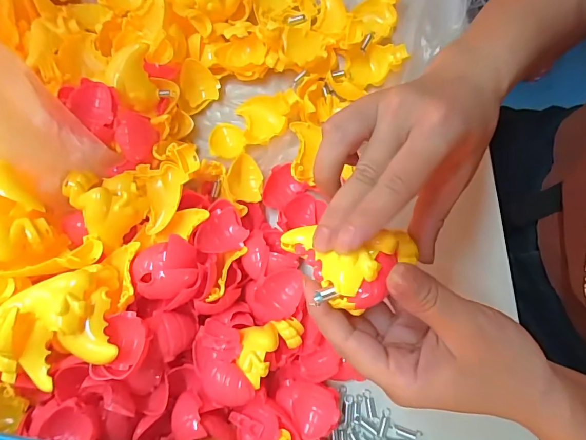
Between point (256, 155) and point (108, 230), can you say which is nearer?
point (108, 230)

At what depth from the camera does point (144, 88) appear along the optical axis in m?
0.377

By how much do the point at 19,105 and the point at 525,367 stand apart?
378 mm

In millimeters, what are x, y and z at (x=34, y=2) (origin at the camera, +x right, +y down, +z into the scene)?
(-270, -226, 412)

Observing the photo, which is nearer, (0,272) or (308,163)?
(0,272)

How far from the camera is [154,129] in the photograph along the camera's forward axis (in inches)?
14.28

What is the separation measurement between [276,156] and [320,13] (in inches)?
6.34

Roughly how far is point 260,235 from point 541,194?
0.261m

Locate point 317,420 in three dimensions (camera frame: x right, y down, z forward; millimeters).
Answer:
(20, 164, 324)

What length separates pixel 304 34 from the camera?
395 mm

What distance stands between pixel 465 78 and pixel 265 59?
0.224m

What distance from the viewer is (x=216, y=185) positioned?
38.1 centimetres

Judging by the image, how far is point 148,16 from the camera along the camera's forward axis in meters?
0.394

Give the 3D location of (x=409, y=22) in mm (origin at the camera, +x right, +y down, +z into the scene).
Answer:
(118, -198, 399)

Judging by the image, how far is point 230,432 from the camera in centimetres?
32.0

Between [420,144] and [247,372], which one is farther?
[247,372]

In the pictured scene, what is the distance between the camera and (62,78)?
1.199 feet

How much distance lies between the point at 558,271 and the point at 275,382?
0.913ft

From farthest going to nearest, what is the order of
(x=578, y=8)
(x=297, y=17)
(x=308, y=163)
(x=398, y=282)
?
(x=297, y=17) > (x=308, y=163) > (x=578, y=8) > (x=398, y=282)

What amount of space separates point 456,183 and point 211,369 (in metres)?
0.233

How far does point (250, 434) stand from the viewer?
1.079 feet

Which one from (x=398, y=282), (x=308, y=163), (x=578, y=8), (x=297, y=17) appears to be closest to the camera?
(x=398, y=282)

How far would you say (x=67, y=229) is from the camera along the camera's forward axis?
0.345 m
